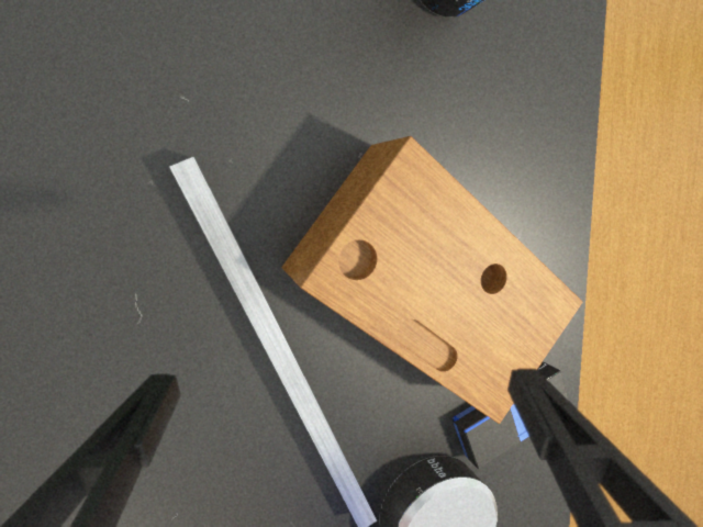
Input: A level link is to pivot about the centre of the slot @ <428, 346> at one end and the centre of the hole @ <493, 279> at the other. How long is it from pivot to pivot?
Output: 56 mm
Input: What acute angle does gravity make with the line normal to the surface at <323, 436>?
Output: 0 deg
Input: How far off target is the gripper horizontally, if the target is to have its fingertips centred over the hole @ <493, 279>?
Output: 127 mm
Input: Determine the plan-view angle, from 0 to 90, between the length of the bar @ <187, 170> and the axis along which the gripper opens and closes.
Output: 67 deg
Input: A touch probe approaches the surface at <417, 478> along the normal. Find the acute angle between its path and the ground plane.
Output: 0 deg
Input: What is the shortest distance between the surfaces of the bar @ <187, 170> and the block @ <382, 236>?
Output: 18 mm
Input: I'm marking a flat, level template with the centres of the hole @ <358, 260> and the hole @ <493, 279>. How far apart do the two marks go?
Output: 87 mm
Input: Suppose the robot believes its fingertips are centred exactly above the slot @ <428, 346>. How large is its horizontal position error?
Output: 93 mm
